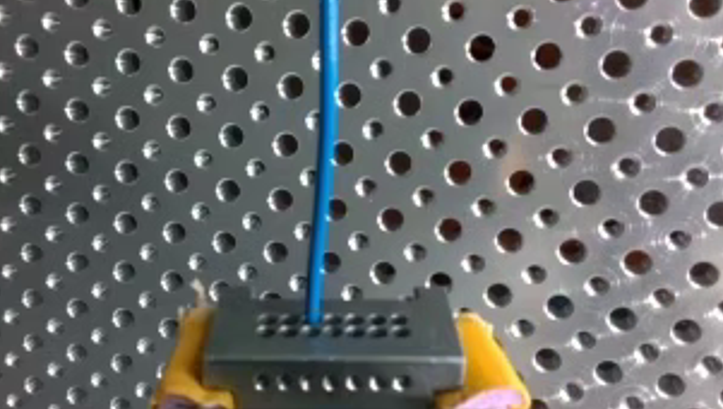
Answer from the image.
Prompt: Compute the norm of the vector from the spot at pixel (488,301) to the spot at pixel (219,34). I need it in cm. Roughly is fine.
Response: I get 13 cm.

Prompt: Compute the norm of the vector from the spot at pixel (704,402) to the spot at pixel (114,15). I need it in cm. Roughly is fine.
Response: I get 24 cm.

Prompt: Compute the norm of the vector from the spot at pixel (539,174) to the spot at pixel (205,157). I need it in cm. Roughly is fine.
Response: I get 12 cm.

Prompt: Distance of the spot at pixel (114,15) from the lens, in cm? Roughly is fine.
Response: Approximately 25 cm.

